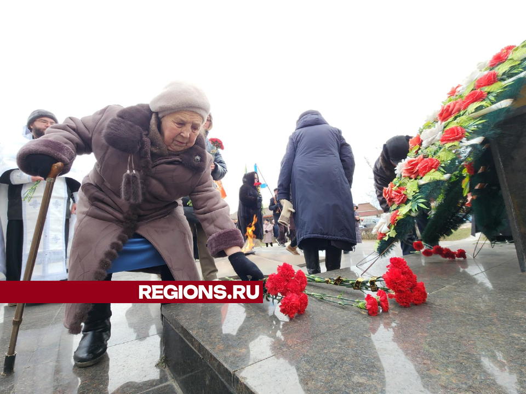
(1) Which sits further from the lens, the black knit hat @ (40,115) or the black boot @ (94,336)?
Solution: the black knit hat
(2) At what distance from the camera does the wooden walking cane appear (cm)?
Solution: approx. 124cm
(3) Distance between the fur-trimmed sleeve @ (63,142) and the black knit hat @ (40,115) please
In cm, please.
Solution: approx. 147cm
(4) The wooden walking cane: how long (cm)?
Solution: approx. 82cm
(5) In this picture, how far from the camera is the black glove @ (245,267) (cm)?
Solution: approx. 123cm
